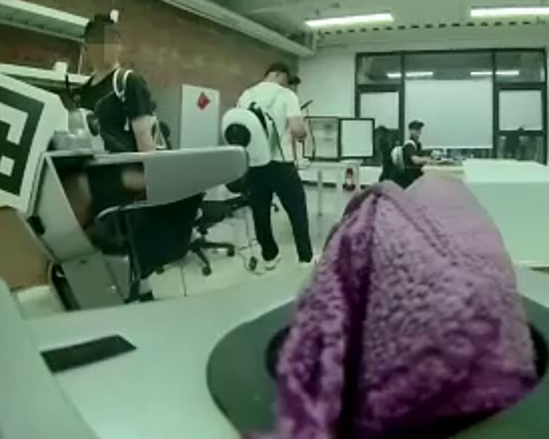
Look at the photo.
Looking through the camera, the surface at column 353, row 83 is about 5.0m away.
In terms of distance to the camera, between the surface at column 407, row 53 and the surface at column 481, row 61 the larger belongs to the surface at column 407, row 53.
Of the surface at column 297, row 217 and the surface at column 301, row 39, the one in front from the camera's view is the surface at column 297, row 217.
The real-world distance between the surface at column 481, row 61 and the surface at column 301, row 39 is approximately 3.4m.
